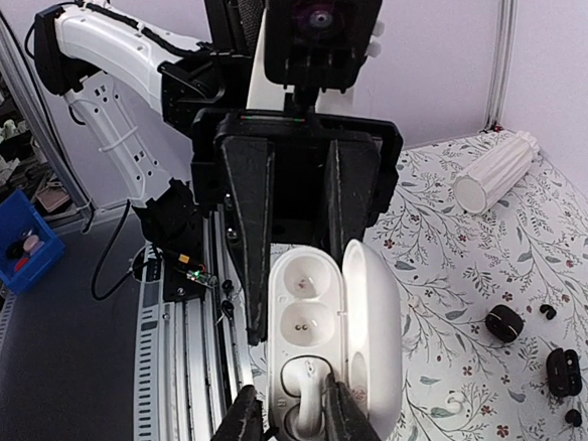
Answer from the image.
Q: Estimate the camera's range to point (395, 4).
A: approximately 55.8 centimeters
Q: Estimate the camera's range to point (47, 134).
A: approximately 55.6 centimeters
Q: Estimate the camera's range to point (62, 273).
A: approximately 58.8 centimeters
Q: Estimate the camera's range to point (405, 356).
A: approximately 40.0 centimeters
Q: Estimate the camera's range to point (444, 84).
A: approximately 69.8 centimeters
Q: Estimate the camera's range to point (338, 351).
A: approximately 9.7 centimeters
